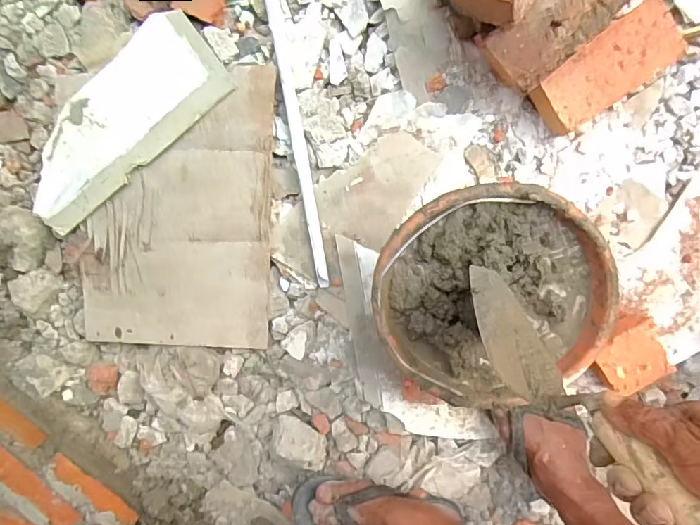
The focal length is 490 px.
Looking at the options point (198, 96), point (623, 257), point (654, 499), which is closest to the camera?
point (654, 499)

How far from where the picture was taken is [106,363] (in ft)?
2.334

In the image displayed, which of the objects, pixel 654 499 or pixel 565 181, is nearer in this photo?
pixel 654 499

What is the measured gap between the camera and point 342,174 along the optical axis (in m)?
0.663

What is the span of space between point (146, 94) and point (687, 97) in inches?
27.70

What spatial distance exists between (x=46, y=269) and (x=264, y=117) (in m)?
0.396

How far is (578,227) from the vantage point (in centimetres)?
52.2

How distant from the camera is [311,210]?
0.661m

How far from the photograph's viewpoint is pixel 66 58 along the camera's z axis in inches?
25.68

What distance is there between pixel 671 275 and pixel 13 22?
95.2 cm

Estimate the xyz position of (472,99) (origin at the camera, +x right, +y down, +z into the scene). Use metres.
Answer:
(0.159, -0.212, 0.666)

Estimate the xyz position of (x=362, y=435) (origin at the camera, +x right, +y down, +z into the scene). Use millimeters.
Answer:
(18, 269, 739)

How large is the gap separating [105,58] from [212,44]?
149 millimetres

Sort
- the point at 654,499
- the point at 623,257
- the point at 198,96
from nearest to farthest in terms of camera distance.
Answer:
the point at 654,499
the point at 198,96
the point at 623,257

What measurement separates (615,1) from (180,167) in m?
0.540

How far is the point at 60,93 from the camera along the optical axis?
0.651m

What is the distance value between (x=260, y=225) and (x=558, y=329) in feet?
1.274

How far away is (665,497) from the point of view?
31.3 centimetres

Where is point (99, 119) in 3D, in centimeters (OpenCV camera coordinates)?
(-33.9, -19.2, 64.5)

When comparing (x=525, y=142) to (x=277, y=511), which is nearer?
(x=525, y=142)

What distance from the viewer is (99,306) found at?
67.4 cm

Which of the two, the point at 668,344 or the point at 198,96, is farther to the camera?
the point at 668,344

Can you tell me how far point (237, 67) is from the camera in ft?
2.072
